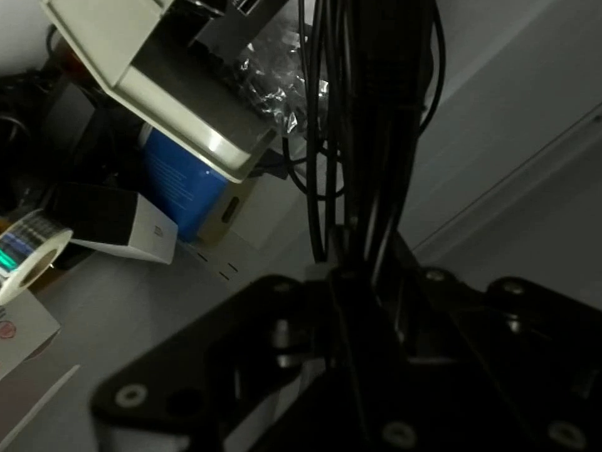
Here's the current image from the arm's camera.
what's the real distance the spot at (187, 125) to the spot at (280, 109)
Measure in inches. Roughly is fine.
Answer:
4
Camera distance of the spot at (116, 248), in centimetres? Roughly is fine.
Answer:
37
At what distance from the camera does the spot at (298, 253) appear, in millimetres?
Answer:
575
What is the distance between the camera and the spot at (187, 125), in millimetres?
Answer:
272
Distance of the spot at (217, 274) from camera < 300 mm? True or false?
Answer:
False
